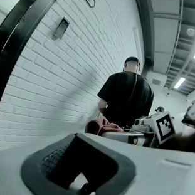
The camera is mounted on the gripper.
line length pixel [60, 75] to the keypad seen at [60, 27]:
14 in.
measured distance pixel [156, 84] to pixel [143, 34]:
84 in.
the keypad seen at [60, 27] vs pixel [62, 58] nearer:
The keypad seen at [60, 27].
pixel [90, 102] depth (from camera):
48 in.
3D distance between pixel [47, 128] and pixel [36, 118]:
7 in.
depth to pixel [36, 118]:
25 in.
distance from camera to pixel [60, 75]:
27 in.
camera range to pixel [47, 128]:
31 in.
